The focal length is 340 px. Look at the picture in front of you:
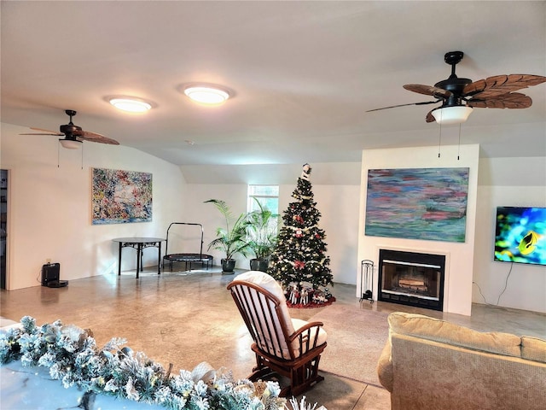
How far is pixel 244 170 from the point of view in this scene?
25.1ft

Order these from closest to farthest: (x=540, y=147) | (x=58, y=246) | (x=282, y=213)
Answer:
(x=540, y=147) → (x=58, y=246) → (x=282, y=213)

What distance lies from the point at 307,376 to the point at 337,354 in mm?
736

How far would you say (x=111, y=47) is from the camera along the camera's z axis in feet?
7.99

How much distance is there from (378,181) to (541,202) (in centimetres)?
241

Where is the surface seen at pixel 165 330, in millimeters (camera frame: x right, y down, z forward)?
(-1291, 1518, 4070)

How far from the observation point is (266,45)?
2.32 metres

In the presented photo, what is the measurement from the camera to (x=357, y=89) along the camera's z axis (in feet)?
10.3

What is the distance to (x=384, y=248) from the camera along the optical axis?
222 inches

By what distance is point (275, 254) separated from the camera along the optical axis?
5.69 m

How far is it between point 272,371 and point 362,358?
1042 millimetres

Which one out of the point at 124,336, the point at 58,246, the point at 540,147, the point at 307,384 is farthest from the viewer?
the point at 58,246

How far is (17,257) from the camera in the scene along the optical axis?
5520mm

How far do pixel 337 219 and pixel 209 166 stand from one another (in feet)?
10.7

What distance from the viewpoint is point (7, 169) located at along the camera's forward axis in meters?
5.38

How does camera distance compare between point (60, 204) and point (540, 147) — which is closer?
point (540, 147)

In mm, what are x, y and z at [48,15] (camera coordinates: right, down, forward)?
(-1374, -1155, 2062)

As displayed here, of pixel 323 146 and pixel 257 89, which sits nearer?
pixel 257 89

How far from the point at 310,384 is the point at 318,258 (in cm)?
267

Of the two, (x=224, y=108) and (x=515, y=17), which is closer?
(x=515, y=17)

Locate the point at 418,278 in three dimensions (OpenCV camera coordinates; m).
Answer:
(2.36, 1.18, 5.48)

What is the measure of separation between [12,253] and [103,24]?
4976mm

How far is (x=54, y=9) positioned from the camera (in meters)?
1.99
